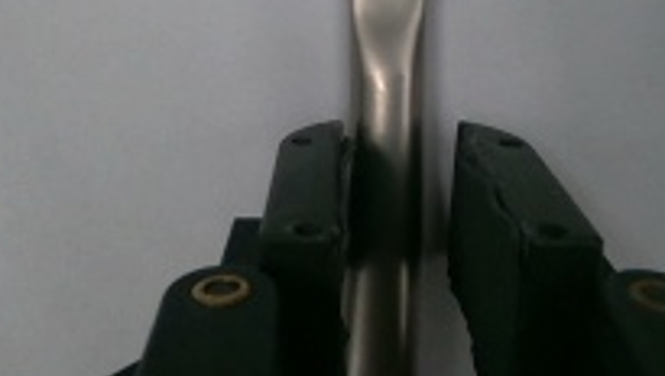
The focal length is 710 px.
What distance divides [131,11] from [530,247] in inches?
2.76

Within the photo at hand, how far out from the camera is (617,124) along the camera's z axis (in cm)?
10.8

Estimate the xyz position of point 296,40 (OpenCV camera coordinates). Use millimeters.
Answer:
(-5, -23, 106)

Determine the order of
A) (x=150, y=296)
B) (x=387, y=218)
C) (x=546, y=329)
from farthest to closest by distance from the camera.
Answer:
1. (x=150, y=296)
2. (x=387, y=218)
3. (x=546, y=329)

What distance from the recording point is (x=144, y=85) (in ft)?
0.353

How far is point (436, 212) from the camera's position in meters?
0.093

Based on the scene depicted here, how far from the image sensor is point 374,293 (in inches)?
3.67

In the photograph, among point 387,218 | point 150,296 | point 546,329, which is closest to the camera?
point 546,329

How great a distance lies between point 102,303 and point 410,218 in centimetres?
5.4

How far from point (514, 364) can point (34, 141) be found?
3.10 inches

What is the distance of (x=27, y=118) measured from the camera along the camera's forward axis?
109 millimetres

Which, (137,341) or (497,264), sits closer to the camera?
(497,264)

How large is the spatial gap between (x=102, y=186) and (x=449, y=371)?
59 mm

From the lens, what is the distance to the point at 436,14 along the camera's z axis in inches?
3.93

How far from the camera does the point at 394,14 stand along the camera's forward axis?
0.091 meters

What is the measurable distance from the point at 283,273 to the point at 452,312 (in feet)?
0.110

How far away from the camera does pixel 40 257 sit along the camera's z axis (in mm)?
113

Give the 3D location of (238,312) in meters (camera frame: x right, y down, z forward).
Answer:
(-0.008, 0.011, 0.064)

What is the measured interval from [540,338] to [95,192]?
7.1 centimetres

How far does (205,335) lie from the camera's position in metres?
0.062

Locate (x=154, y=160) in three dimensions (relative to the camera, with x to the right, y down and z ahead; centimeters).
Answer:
(-2.8, -0.4, 11.0)

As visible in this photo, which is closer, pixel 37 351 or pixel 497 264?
pixel 497 264
